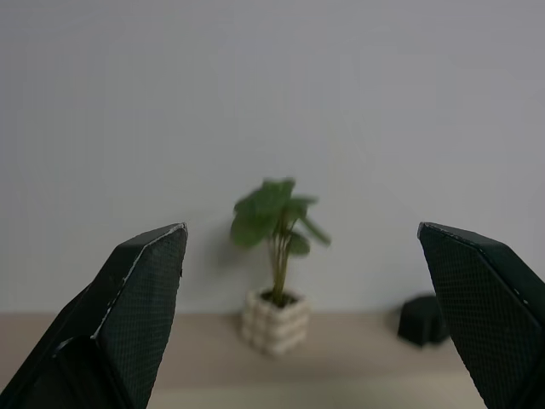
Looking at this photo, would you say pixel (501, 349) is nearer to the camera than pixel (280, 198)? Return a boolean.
true

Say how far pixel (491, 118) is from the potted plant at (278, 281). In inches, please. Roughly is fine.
approx. 25 in

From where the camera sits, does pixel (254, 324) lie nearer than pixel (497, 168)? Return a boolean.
true

